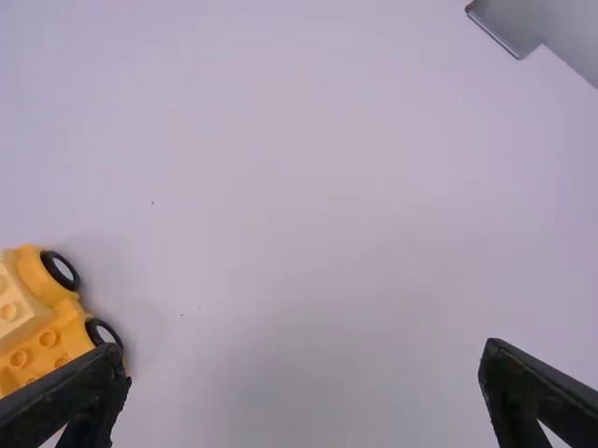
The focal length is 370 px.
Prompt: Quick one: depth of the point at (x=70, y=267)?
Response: 0.214 m

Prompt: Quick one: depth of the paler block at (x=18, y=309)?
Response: 0.173 m

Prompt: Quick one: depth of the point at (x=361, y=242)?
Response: 0.237 m

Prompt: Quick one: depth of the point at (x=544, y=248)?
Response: 0.245 m

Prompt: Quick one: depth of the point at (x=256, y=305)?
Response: 0.221 m

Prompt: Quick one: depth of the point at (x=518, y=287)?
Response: 0.236 m

